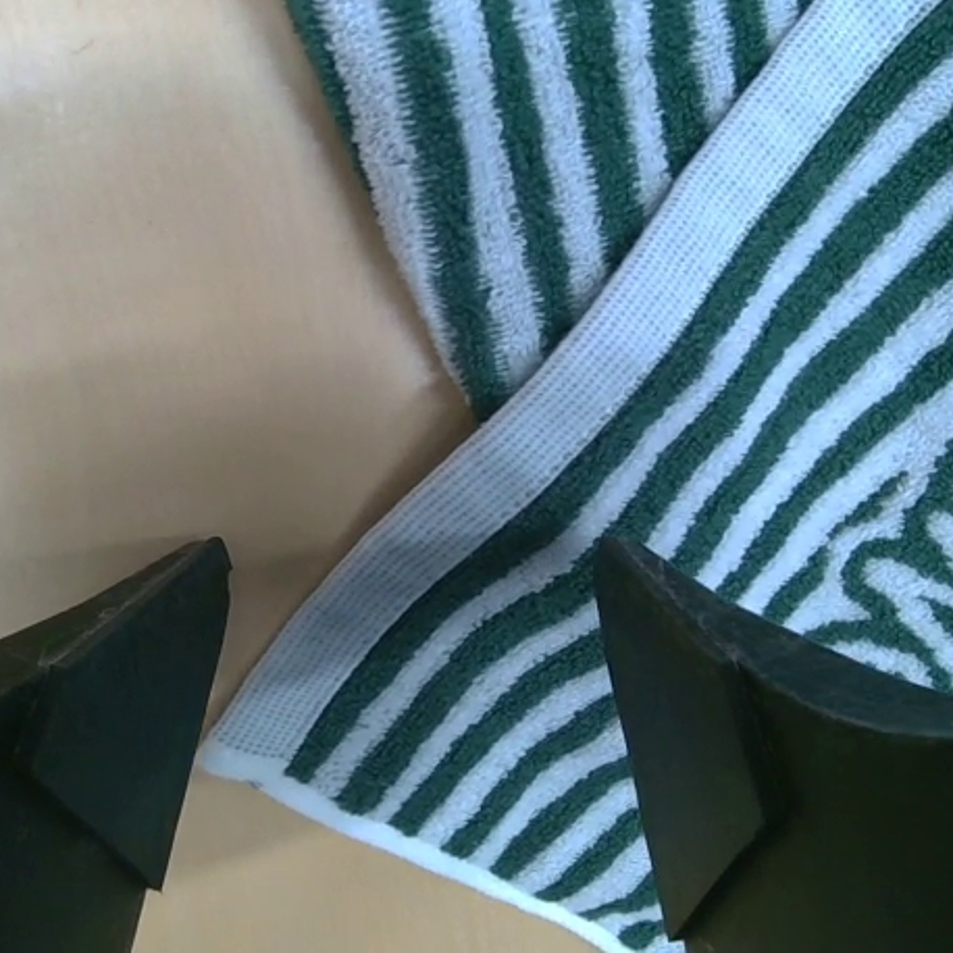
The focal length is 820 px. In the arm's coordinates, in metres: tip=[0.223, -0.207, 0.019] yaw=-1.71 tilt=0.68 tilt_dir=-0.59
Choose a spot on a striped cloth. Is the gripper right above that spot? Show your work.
Striped cloth: pixel (825, 392)
Spot straight below the gripper: (397, 539)
Offset right in the image ≈ 0.087 m
Offset up in the image ≈ 0.024 m
Image right, in the arm's axes = (cos(yaw), sin(yaw)) = (cos(-1.71), sin(-1.71)) = (-0.139, -0.990)
Image up, in the arm's axes = (-sin(yaw), cos(yaw)) = (0.990, -0.139)
Move = offset right × image right + offset up × image up = 0.087 × (-0.139, -0.990) + 0.024 × (0.990, -0.139) = (0.012, -0.089) m
Goal = tip + move = (0.223, -0.207) + (0.012, -0.089) = (0.235, -0.296) m
Distance to move = √(0.012² + (-0.089)²) = 0.090 m
Lined up (within 0.02 m)? 0.090 ≥ 0.02, so no
